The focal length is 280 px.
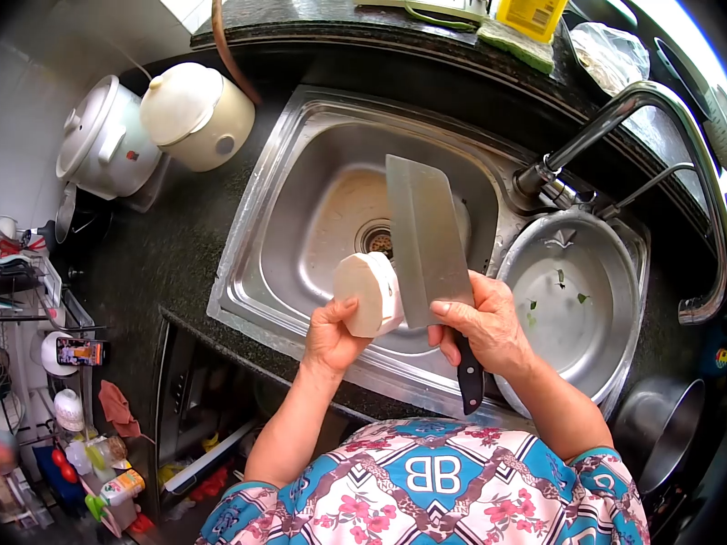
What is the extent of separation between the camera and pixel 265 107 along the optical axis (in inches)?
16.98

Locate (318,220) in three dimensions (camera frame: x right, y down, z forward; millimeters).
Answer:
(-97, -113, 593)

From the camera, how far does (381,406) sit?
0.386 metres

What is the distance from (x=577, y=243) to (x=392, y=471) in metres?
0.480

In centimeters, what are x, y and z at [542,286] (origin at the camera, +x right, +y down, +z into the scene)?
(32.3, 2.4, 42.6)

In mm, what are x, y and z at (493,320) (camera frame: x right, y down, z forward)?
(108, 39, 212)

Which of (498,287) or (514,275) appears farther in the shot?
(514,275)

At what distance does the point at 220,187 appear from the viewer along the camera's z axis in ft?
1.424

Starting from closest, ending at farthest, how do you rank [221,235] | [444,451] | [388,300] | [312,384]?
[444,451]
[388,300]
[312,384]
[221,235]

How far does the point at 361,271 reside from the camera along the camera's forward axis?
278mm

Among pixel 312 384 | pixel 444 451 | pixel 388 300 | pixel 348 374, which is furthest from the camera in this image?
pixel 348 374

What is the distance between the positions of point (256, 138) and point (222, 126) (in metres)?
0.072

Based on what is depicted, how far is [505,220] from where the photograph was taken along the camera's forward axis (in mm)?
395

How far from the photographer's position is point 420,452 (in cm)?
20.7

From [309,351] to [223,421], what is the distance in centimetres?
94.8

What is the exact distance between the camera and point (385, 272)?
0.896 feet

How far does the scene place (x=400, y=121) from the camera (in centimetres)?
41.5

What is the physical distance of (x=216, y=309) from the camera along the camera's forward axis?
42.4cm

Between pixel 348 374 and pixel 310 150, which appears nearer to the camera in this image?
pixel 348 374

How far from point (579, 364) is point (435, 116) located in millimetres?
524

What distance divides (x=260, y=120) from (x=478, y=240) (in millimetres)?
484

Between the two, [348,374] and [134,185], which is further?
[134,185]

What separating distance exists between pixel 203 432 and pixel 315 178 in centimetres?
100.4
